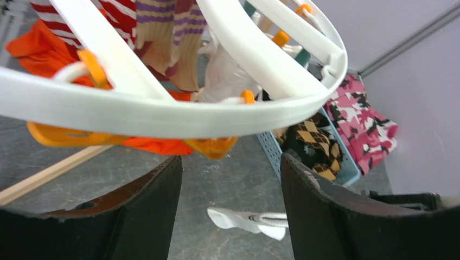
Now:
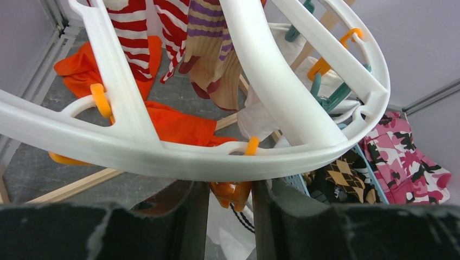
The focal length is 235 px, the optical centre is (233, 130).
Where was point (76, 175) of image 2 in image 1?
[54, 158]
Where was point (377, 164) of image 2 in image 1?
[339, 122]
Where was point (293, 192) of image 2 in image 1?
on the gripper
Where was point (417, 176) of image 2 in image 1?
[372, 130]
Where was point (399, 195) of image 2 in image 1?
[357, 147]
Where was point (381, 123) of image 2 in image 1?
[340, 86]
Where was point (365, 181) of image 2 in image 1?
[329, 137]
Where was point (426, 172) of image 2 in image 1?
[378, 126]
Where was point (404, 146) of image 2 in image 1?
[360, 105]
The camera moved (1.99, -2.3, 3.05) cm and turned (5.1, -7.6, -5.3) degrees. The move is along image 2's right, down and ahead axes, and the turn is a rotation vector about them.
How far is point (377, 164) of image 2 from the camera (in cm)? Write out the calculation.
Same point in image 1: (339, 122)
Lens distortion: small
With the camera's turn undone = (339, 122) rotated by (-5.1, 7.6, 5.3) degrees = (379, 155)
Shift in y = 155 - 164 = -9 px, too small to triangulate
Estimated depth ≈ 66.2 cm
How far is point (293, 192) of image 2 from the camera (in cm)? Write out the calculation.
Same point in image 1: it moves with the camera, so can't triangulate
Estimated depth ≈ 8.8 cm
